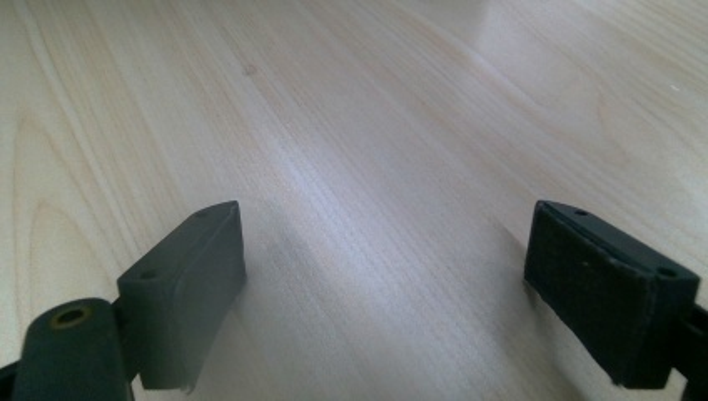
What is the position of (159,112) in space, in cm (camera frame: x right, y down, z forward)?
(-7.1, -3.2, 13.3)

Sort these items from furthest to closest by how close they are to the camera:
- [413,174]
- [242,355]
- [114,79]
[114,79] > [413,174] > [242,355]

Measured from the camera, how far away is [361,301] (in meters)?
0.099

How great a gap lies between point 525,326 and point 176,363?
83 mm

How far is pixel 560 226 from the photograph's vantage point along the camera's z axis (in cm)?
7.4

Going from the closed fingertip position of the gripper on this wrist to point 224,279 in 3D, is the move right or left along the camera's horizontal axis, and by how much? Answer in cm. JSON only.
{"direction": "left", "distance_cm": 3.7}

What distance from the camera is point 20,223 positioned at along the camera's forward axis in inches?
4.37

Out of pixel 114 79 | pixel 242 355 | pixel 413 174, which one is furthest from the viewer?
pixel 114 79

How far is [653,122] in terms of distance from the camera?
127mm

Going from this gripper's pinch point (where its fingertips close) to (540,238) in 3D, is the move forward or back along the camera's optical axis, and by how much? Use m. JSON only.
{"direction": "back", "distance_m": 0.032}

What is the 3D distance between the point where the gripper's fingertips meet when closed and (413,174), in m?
0.019

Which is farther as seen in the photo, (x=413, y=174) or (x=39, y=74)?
(x=39, y=74)

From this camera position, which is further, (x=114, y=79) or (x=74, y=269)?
(x=114, y=79)

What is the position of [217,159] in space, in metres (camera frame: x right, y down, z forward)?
(-0.045, -0.014, 0.122)

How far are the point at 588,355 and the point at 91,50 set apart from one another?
206mm

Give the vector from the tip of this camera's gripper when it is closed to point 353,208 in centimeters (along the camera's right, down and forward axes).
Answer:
(-0.9, -0.4, 0.0)

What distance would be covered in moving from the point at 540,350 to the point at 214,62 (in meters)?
0.149

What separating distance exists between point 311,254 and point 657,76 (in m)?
0.147

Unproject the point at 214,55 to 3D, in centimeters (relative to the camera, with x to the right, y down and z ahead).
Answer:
(-5.6, -5.9, 14.7)

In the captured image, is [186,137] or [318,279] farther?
[186,137]

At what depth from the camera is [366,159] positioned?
0.121 meters

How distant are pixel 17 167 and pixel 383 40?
0.459 feet

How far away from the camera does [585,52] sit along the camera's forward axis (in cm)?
14.5

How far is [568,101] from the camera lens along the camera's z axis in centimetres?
13.3

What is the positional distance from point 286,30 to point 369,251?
0.105 metres

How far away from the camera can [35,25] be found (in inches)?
6.25

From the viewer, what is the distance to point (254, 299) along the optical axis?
99 mm
